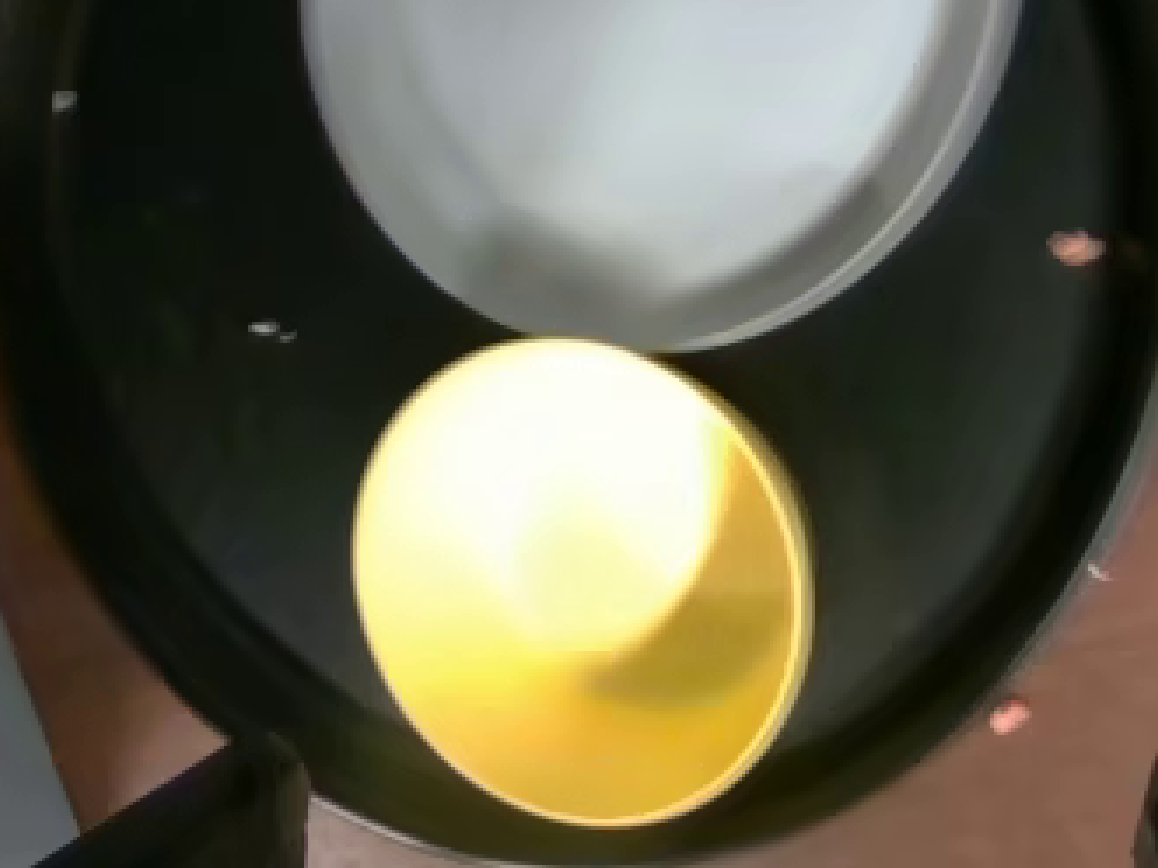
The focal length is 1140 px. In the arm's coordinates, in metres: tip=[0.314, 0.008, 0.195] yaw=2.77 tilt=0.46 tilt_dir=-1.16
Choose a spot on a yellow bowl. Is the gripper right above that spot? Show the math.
Yellow bowl: at (579, 547)
Spot straight below the gripper: (982, 440)
Error right in the image ≈ -0.106 m
Error up in the image ≈ -0.035 m
Image right, in the arm's axes = (cos(yaw), sin(yaw)) = (cos(2.77), sin(2.77)) = (-0.932, 0.363)
Image up, in the arm's axes = (-sin(yaw), cos(yaw)) = (-0.363, -0.932)
Move = error right × image right + error up × image up = -0.106 × (-0.932, 0.363) + (-0.035) × (-0.363, -0.932) = (0.111, -0.006) m
Goal = tip + move = (0.314, 0.008) + (0.111, -0.006) = (0.425, 0.002) m
Distance to move = √(0.111² + (-0.006)²) = 0.111 m
Lined up (within 0.02 m)? 0.111 ≥ 0.02, so no
